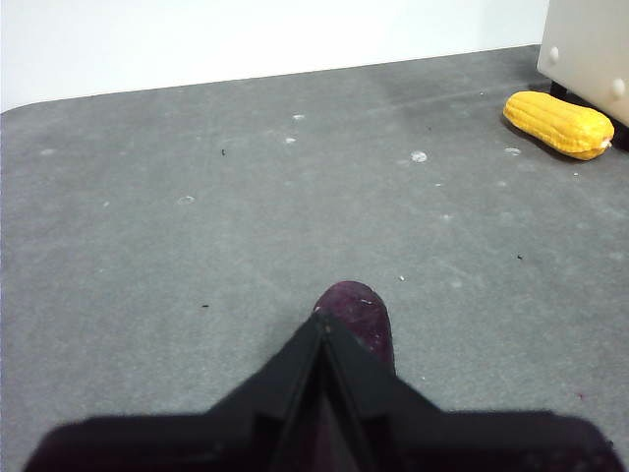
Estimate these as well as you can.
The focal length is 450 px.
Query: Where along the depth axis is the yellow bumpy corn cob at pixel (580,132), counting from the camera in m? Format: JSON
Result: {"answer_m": 0.395}
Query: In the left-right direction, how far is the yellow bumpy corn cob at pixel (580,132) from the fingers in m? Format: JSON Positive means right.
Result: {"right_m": 0.226}
